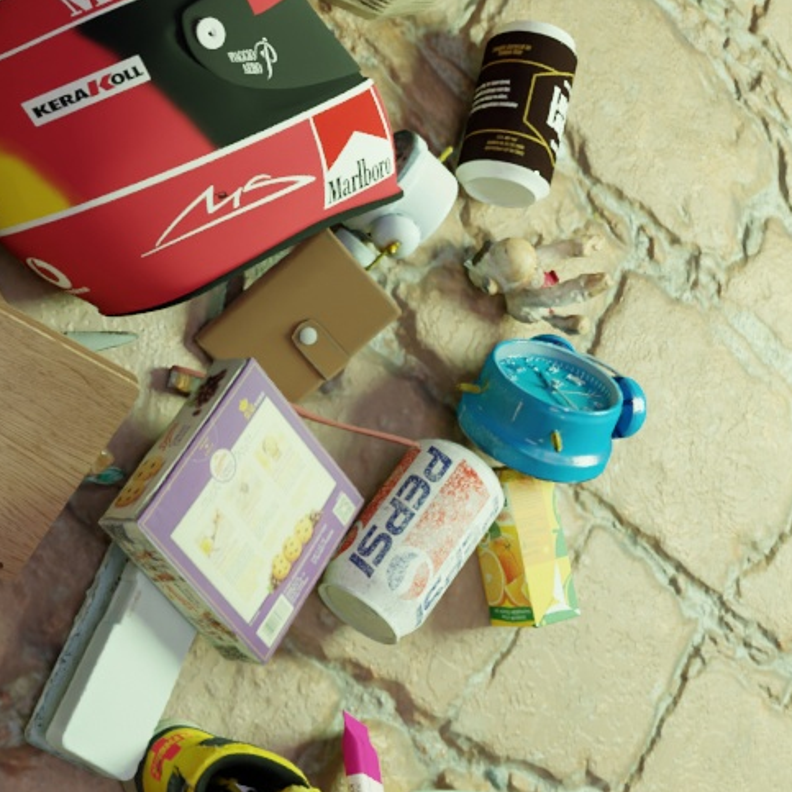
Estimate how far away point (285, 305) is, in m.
1.036
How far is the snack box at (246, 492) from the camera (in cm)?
98.2
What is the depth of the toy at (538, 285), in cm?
114.2
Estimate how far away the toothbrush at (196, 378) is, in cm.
104.1
